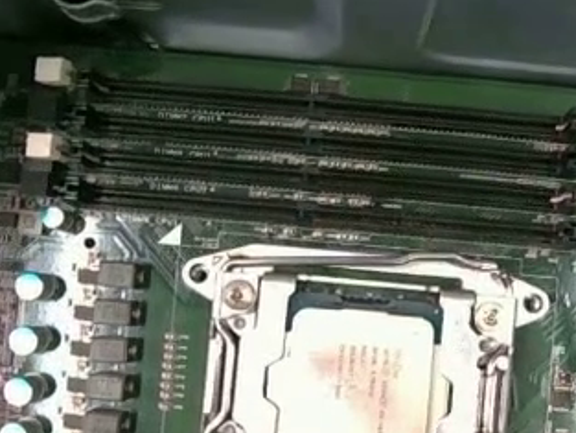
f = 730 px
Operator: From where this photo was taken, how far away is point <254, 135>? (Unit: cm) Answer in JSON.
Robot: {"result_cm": 21.1}
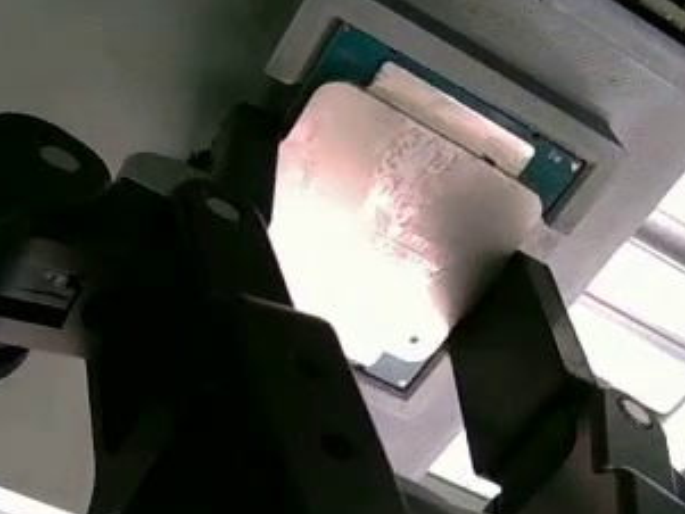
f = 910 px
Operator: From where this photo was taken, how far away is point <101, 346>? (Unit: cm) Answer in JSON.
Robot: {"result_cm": 10.8}
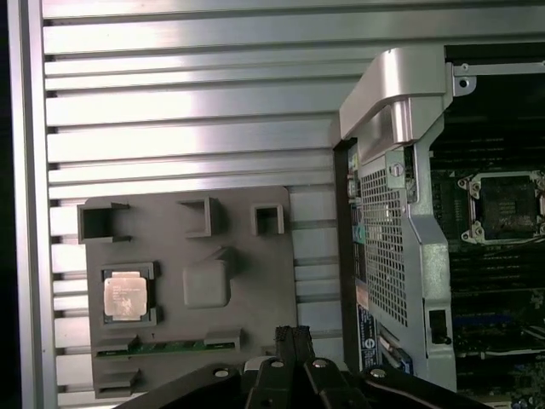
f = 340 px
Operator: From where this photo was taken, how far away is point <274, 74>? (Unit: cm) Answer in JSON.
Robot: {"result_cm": 37.0}
